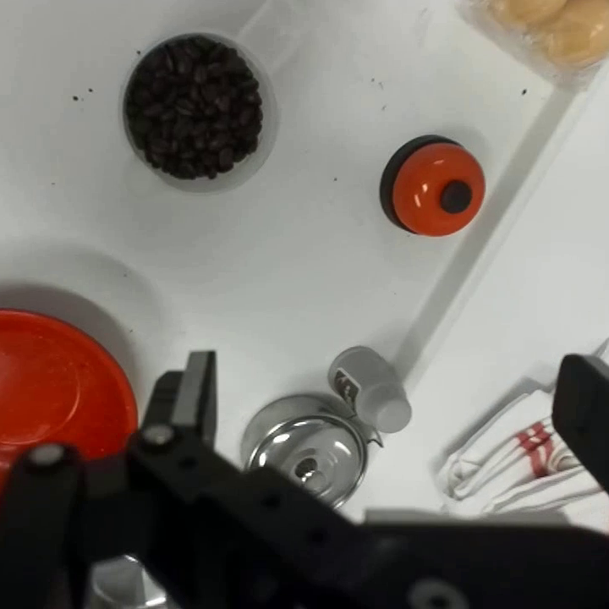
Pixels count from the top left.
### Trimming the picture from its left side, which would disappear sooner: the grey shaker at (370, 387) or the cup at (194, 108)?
the cup

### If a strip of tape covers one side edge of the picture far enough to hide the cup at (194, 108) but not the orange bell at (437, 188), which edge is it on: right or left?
left

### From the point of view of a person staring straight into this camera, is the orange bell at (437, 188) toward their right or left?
left

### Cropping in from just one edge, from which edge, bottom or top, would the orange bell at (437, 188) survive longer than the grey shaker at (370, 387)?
bottom

